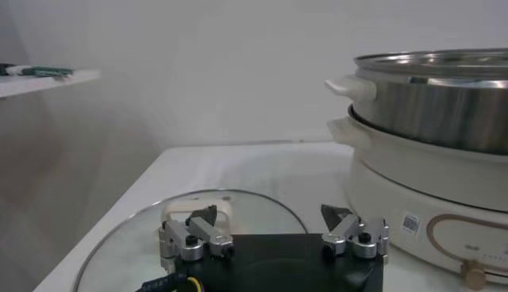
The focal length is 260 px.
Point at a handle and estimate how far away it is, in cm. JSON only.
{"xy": [352, 86], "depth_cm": 29.9}
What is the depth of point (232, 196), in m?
0.445
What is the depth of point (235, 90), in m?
0.639
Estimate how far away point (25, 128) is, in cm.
68.8
